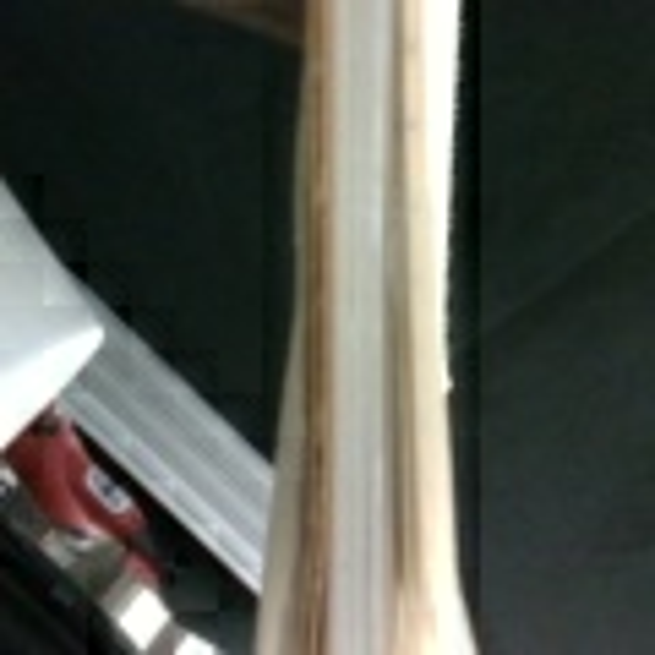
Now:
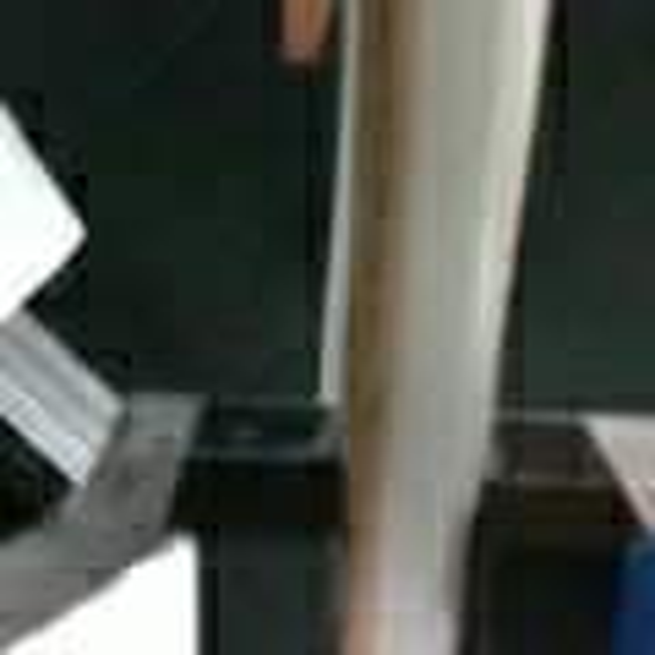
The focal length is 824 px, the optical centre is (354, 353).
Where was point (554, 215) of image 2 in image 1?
out of view
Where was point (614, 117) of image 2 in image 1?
out of view
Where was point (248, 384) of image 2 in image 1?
hidden
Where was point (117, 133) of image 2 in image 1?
[248, 127]
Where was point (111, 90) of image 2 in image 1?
[241, 79]
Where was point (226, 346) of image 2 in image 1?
hidden
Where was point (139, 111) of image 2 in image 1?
[270, 101]
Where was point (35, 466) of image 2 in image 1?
hidden
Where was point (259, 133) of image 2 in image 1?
hidden
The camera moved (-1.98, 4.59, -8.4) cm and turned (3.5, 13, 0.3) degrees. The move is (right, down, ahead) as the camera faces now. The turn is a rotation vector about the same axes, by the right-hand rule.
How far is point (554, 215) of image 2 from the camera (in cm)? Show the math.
Match in image 1: out of view, so can't triangulate
Depth ~ 57.4 cm
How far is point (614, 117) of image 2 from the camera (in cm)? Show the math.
Match in image 1: out of view, so can't triangulate
Depth ~ 53.7 cm
